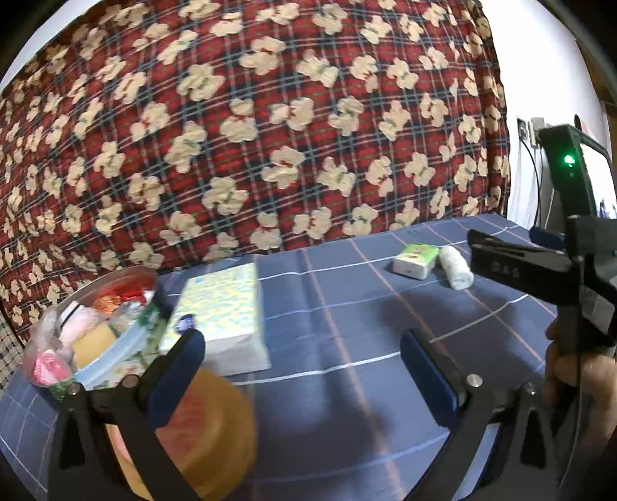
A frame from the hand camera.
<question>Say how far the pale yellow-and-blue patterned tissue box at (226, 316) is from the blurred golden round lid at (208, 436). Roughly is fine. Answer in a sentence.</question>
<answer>It's about 11 cm.</answer>
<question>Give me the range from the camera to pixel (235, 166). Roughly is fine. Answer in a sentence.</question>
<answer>I'd say 36 cm.</answer>
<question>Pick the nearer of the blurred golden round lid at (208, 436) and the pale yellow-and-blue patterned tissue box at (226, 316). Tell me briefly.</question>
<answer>Going with the blurred golden round lid.</answer>
